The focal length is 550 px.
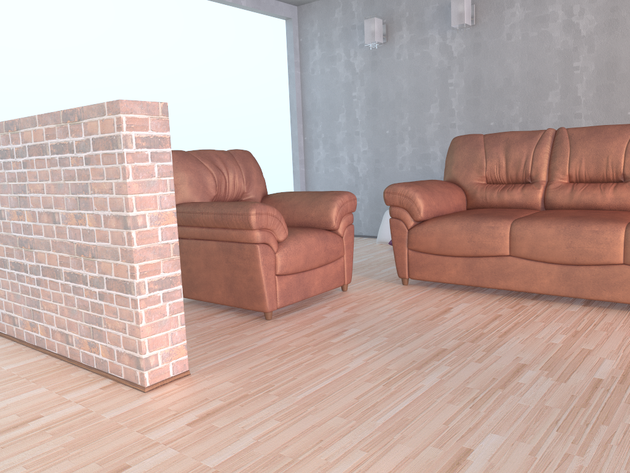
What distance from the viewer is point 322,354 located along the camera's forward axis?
7.65 ft

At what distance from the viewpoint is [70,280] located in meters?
2.26

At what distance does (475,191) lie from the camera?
3.76 metres

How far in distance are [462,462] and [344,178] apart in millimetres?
4497

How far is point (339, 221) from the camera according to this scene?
3267 mm

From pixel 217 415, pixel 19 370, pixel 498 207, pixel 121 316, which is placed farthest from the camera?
pixel 498 207

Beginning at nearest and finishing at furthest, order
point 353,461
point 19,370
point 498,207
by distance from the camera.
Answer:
point 353,461
point 19,370
point 498,207

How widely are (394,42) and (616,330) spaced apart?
11.9 feet

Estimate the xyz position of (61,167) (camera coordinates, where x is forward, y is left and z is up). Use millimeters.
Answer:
(2183, 1013, 274)

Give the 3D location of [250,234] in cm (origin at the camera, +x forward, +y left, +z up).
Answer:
(274, 32, 1)

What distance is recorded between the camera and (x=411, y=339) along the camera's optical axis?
2.47 m

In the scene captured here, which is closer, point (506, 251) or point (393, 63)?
point (506, 251)

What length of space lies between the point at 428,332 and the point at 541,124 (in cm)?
271

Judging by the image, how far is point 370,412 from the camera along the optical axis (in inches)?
70.0

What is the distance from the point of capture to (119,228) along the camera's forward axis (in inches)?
78.0

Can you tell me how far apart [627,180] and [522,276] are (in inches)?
36.7

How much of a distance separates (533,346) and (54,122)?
2.17 meters

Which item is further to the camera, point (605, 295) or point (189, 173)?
point (189, 173)

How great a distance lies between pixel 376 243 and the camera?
5.26 meters

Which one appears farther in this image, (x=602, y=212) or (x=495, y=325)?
(x=602, y=212)

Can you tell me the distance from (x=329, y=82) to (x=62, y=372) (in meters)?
4.29

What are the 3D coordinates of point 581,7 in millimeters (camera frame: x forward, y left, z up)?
(4192, -2045, 1756)

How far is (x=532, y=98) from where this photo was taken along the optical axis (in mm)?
4503
